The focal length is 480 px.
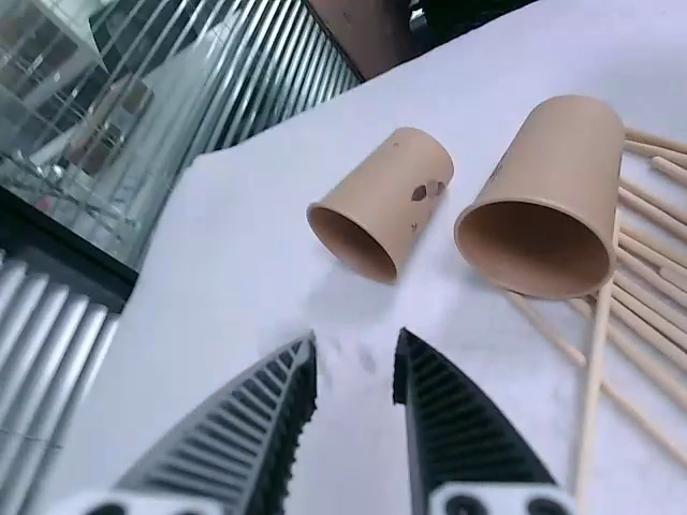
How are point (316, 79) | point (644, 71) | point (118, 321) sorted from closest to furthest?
point (644, 71)
point (118, 321)
point (316, 79)

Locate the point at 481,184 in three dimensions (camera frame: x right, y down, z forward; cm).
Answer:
(9.2, -5.0, 32.5)

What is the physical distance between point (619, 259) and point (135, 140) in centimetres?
62.8

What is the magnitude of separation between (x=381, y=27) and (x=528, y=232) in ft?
2.909

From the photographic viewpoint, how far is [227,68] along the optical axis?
822mm

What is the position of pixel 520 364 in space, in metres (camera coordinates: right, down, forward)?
(0.088, 0.053, 0.244)

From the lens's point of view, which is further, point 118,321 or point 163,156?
point 163,156

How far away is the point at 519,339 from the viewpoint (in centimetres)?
25.1

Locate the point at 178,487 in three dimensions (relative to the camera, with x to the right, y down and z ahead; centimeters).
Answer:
(-2.7, 3.8, 8.0)

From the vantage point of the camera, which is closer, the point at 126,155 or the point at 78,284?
the point at 78,284

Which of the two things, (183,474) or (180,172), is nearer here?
(183,474)

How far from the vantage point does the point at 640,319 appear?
0.221 metres

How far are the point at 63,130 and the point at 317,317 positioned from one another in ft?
1.504

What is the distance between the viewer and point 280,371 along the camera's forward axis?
0.373ft

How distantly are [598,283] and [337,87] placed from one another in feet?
2.985

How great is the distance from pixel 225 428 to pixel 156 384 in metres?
0.354

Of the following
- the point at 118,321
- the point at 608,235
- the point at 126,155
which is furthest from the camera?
the point at 126,155

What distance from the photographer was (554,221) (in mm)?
263

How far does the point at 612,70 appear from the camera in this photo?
0.316m

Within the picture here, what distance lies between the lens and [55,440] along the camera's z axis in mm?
470

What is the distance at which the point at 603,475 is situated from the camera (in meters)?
0.199

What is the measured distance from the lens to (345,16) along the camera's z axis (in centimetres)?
100.3

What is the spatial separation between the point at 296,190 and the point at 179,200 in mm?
207
